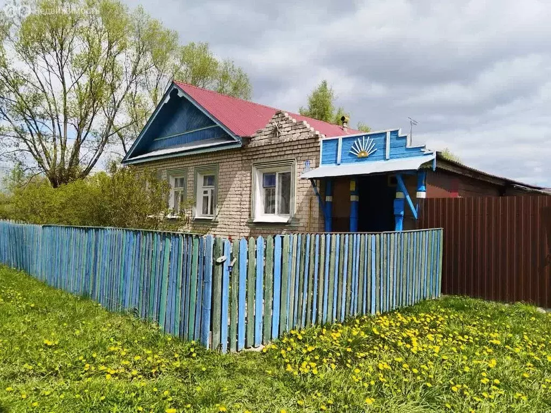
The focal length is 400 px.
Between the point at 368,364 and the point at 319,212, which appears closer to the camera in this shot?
the point at 368,364

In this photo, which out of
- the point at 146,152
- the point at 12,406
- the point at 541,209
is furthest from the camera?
the point at 146,152

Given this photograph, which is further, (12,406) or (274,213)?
(274,213)

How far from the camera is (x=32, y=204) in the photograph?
11.9 meters

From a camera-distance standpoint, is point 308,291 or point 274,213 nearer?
point 308,291

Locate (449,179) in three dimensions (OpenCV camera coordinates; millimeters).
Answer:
(3950, -606, 9023)

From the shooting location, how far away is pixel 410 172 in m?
7.58

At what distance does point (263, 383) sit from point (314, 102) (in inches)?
1293

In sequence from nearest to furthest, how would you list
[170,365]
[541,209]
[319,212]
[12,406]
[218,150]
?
[12,406] → [170,365] → [541,209] → [319,212] → [218,150]

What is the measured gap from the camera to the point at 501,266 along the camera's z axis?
709 cm

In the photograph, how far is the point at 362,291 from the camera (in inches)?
227

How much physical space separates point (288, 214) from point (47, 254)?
18.2 ft

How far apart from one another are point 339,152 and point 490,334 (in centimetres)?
505

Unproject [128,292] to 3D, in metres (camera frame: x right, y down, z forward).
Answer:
(-2.09, 1.22, 5.63)

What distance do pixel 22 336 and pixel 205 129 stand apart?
9.08 metres

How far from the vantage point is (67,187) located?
1099cm

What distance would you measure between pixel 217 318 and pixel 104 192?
5334mm

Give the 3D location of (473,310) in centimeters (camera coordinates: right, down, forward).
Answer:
(315, 165, 630)

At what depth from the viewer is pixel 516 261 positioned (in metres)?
6.94

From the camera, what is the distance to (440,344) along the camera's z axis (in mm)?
4504

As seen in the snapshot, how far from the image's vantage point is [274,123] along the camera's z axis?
10.3m

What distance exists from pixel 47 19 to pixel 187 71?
9.40 m

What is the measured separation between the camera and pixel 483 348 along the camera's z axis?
14.6 feet
